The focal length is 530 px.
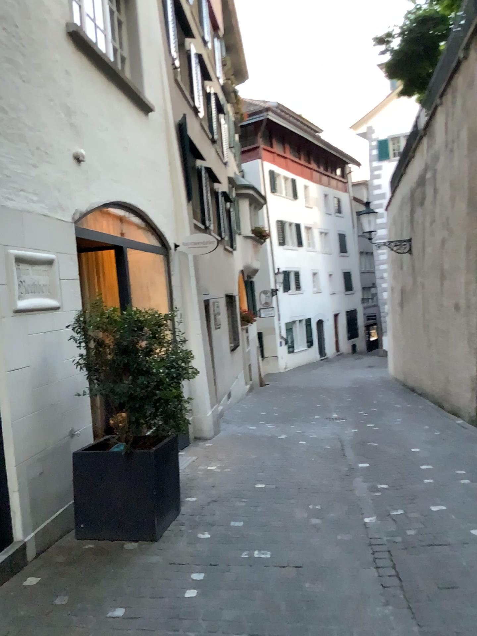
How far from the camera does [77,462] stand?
3732 millimetres

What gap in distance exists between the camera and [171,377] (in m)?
3.90

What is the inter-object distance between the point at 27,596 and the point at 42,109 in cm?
318

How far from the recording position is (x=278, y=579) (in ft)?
9.63

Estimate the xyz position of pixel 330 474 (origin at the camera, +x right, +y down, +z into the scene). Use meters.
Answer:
(0.86, 1.52, 4.90)

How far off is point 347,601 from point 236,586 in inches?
23.7

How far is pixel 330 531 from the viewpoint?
358 cm

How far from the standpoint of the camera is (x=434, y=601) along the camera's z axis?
2604mm

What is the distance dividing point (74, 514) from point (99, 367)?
1.06m

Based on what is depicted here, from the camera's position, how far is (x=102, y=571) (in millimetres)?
3131

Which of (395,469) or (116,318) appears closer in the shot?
(116,318)

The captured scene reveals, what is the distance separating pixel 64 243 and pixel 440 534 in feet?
11.0

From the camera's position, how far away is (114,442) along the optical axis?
377 centimetres

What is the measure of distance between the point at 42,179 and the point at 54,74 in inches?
37.4

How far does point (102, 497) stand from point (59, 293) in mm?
1506

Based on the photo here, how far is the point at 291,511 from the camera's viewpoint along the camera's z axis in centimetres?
401

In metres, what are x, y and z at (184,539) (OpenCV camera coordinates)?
(-0.36, 1.55, 3.59)

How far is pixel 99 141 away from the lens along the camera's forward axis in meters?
4.88

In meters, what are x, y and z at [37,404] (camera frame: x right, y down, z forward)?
(-1.35, 0.63, 3.56)
